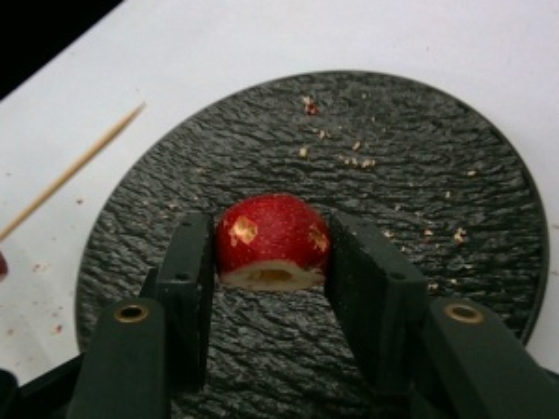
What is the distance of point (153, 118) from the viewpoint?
30.7cm

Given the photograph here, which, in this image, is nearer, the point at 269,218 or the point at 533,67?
the point at 269,218

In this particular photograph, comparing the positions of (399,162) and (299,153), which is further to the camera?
(299,153)

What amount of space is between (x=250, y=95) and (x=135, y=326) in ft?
0.684

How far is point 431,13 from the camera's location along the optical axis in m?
0.277

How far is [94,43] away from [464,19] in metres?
0.372

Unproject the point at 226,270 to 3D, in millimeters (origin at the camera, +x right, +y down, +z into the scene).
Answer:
(-12, 13, 88)

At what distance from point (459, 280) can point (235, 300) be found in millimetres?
91

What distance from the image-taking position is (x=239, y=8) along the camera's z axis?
369 mm

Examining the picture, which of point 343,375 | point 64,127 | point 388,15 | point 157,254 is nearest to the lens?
point 343,375

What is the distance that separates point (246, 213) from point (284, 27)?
0.281 m

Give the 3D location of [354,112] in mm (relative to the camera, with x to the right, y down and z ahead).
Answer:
(39, -51, 220)

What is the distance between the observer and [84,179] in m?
0.288

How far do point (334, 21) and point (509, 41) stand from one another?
0.394 feet

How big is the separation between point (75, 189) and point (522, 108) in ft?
0.922

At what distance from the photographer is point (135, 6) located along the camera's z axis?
0.461 m

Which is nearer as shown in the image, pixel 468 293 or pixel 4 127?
pixel 468 293

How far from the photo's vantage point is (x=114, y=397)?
1.82 inches

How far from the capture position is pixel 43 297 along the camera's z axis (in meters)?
0.232

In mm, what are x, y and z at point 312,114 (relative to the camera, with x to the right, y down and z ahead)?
(18, -53, 232)

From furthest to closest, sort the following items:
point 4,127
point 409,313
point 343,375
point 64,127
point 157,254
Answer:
point 4,127
point 64,127
point 157,254
point 343,375
point 409,313

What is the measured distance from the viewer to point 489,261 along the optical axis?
15.3cm

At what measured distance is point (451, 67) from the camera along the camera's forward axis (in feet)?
0.794
